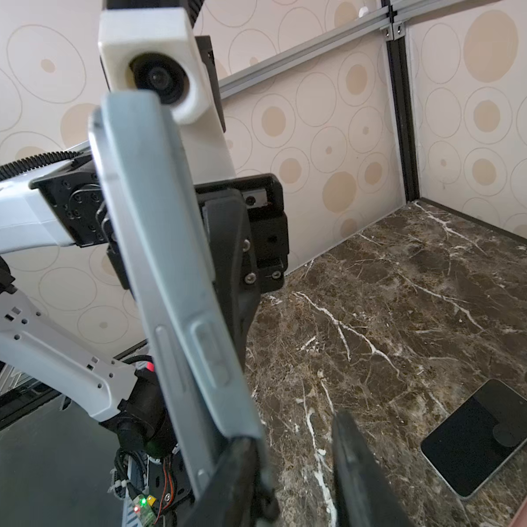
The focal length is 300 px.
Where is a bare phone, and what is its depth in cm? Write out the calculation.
Location: (493, 423)
Opposite edges: (440, 475), (520, 395)
Apparent size = sqrt((520 - 440)**2 + (475 - 395)**2) = 113 px
True size ~ 14.5 cm
Distance = focal length * true size / apparent size = 300 * 14.5 / 113 = 38.5 cm
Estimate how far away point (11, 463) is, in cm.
59.8
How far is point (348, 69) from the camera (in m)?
0.68
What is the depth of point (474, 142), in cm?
63.6
